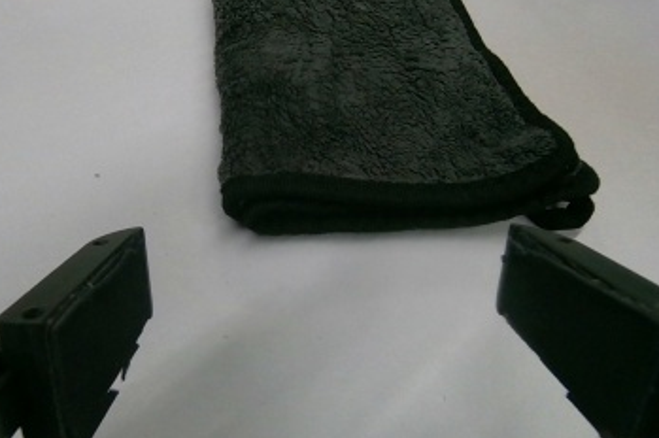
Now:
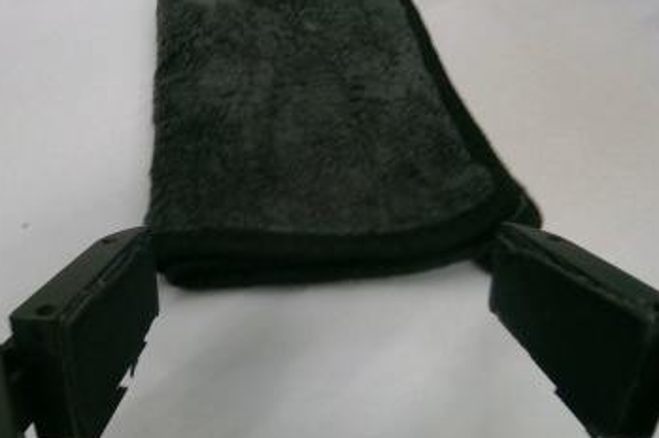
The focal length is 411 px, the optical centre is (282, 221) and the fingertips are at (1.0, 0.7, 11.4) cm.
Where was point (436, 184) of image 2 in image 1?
[495, 145]
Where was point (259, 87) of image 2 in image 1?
[319, 56]
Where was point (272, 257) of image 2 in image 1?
[348, 202]
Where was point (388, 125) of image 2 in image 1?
[444, 92]
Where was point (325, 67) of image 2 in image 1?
[379, 41]
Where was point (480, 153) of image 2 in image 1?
[534, 118]
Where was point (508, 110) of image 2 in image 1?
[549, 89]
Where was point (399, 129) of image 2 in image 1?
[455, 96]
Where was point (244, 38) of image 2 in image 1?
[300, 14]
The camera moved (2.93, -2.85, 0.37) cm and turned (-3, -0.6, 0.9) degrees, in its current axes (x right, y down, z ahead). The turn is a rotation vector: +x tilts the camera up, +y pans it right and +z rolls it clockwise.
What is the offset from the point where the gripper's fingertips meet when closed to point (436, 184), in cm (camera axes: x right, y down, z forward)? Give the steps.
Same point in image 1: (495, 145)
Lens distortion: small
With the camera's turn undone = (495, 145) rotated by (3, 0.6, -0.9) degrees = (502, 119)
Shift in x = 502 - 436 = 66 px
Pixels from centre = 502 - 282 = 220 px
Depth = (focal length · move right - pixels from centre · move ahead) / shift = (411 · 2.93 - 220 · 0.37) / 66 = (1204.23 - 81.4) / 66 = 1122.83 / 66 = 17.0 cm
Right of the camera = (x - centre x) · depth / focal length = (436 - 282) · 17.0 / 411 = 6.4 cm
Down from the camera = (y - centre y) · depth / focal length = (184 - 221) · 17.0 / 411 = -1.5 cm
Offset = (right, down, depth) - fingertips = (6.4, -1.5, 17.0) - (1.0, 0.7, 11.4) = (5.4, -2.2, 5.6) cm
Between the fingers? no
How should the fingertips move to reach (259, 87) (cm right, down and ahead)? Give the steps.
Same point in image 1: (319, 56)
Lens distortion: small
With the camera's turn undone = (319, 56) rotated by (3, 0.6, -0.9) degrees = (321, 30)
Shift in x = 321 - 259 = 62 px
Pixels from centre = 321 - 282 = 39 px
Depth = (focal length · move right - pixels from centre · move ahead) / shift = (411 · 2.93 - 39 · 0.37) / 62 = (1204.23 - 14.43) / 62 = 1189.8 / 62 = 19.2 cm
Right of the camera = (x - centre x) · depth / focal length = (259 - 282) · 19.2 / 411 = -1.1 cm
Down from the camera = (y - centre y) · depth / focal length = (87 - 221) · 19.2 / 411 = -6.3 cm
Offset = (right, down, depth) - fingertips = (-1.1, -6.3, 19.2) - (1.0, 0.7, 11.4) = (-2.1, -7.0, 7.8) cm
Between the fingers? no
